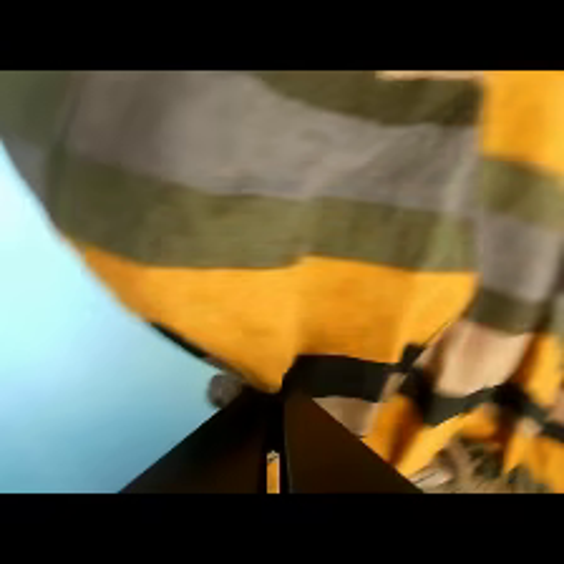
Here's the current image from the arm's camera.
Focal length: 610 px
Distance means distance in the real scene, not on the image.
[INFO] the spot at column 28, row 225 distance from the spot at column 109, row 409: 0.071 meters
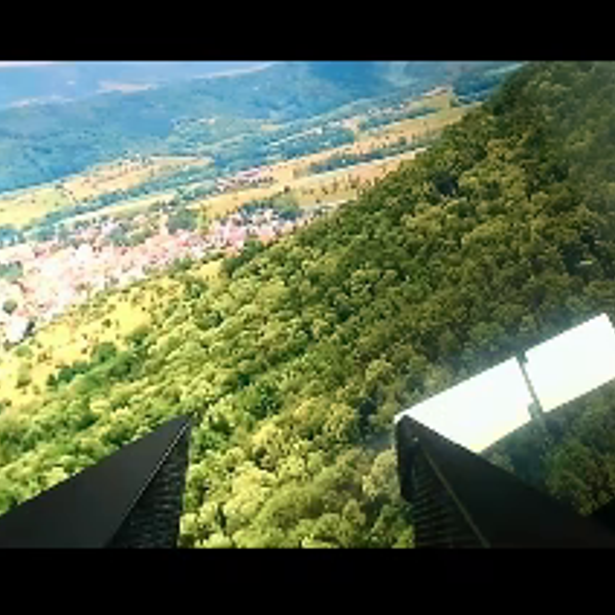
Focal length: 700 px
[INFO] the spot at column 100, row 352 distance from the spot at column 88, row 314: 0.025 meters
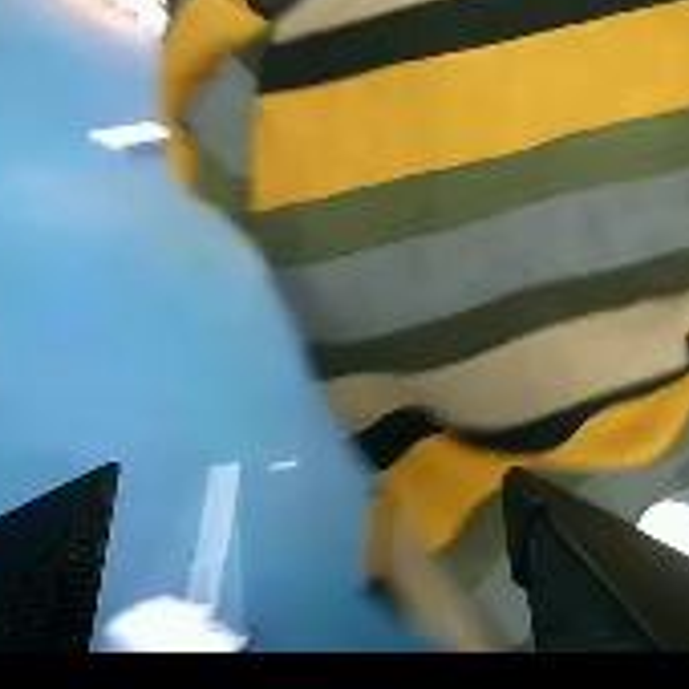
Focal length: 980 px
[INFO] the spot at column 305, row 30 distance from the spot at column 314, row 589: 0.188 meters
